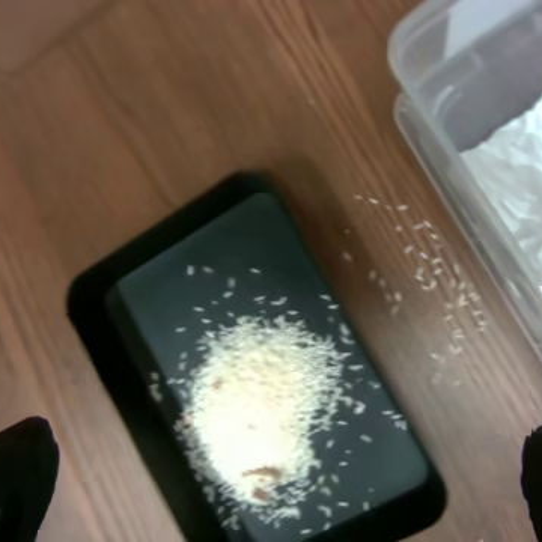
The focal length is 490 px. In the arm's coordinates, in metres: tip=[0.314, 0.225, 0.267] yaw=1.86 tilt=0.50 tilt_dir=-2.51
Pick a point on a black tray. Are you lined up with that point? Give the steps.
Black tray: pixel (232, 235)
Going straight down, the gripper lands at: (356, 321)
Gap right in the picture ≈ -0.097 m
Gap up in the picture ≈ 0.064 m
Picture right, in the arm's axes = (cos(yaw), sin(yaw)) = (cos(1.86), sin(1.86)) = (-0.285, 0.958)
Picture up, in the arm's axes = (-sin(yaw), cos(yaw)) = (-0.958, -0.285)
Move = gap right × picture right + gap up × picture up = -0.097 × (-0.285, 0.958) + 0.064 × (-0.958, -0.285) = (-0.034, -0.111) m
Goal = tip + move = (0.314, 0.225) + (-0.034, -0.111) = (0.280, 0.114) m
Length of the move = √((-0.034)² + (-0.111)²) = 0.116 m
Lined up (within 0.02 m)? 0.116 ≥ 0.02, so no
